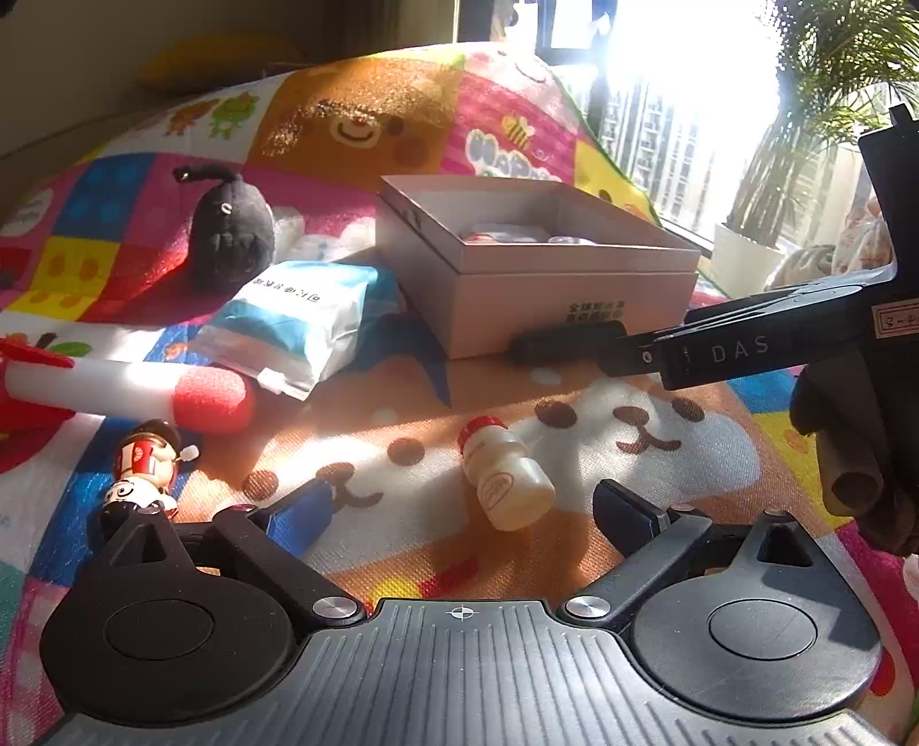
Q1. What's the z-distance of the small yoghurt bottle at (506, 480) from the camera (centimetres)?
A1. around 14.9 centimetres

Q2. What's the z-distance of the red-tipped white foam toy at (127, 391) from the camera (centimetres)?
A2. around 15.5 centimetres

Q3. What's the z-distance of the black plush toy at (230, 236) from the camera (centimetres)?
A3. around 26.5 centimetres

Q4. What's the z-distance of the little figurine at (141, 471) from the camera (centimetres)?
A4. around 12.7 centimetres

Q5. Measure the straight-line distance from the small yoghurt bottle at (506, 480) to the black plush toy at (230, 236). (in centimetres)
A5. around 25.5 centimetres

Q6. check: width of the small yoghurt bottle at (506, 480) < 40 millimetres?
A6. yep

